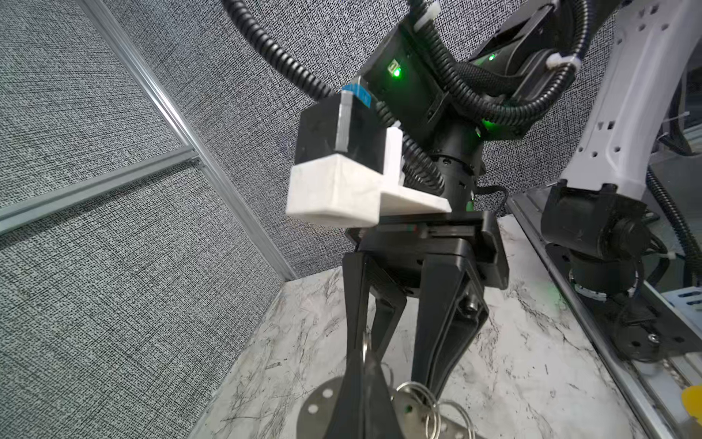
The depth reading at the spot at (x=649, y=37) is 24 cm.
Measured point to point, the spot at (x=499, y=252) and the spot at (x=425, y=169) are 6 cm apart.
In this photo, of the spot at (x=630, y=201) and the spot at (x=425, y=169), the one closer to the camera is the spot at (x=425, y=169).
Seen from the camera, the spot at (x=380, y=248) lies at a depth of 15 cm.
